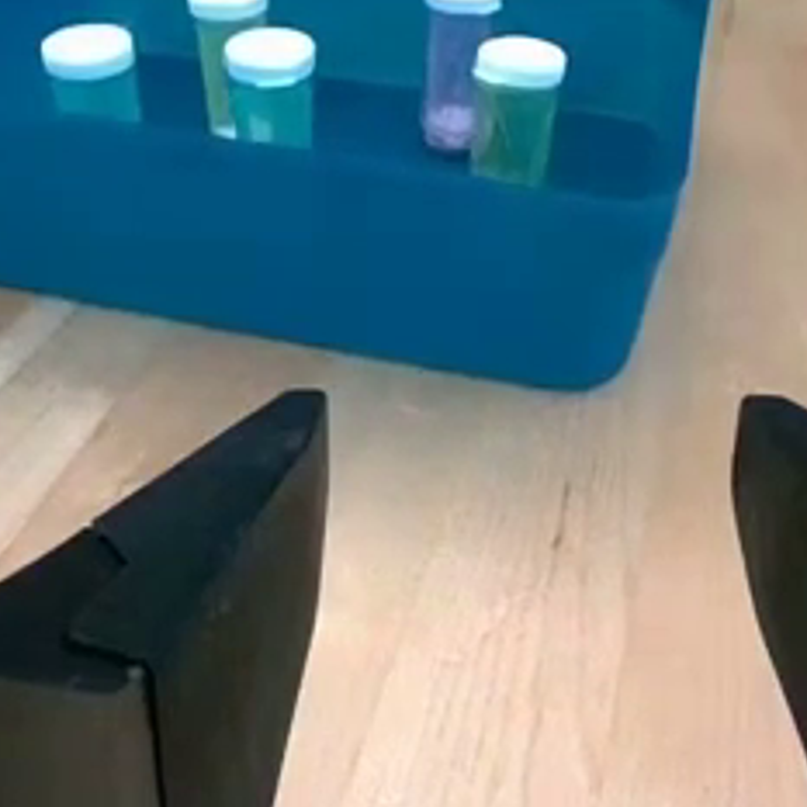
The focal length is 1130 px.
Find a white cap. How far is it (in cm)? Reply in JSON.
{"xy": [88, 53], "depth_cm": 33.8}
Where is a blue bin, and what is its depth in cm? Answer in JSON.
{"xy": [348, 247], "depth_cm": 30.0}
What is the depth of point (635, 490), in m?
0.287
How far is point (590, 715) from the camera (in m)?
0.233
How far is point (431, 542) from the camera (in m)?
0.271
